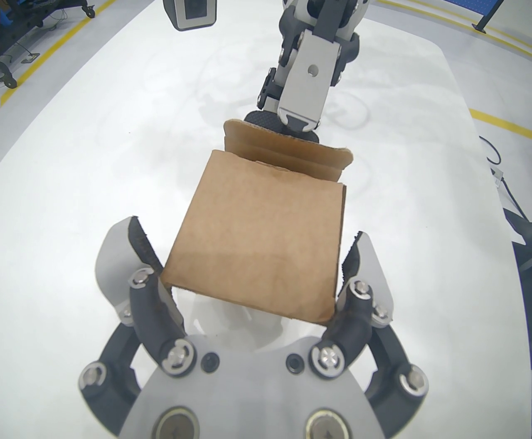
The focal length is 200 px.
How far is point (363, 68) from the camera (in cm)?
30.9
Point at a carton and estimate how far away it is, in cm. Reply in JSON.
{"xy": [258, 233], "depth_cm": 10.8}
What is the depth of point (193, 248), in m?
0.10
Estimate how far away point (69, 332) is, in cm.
14.5
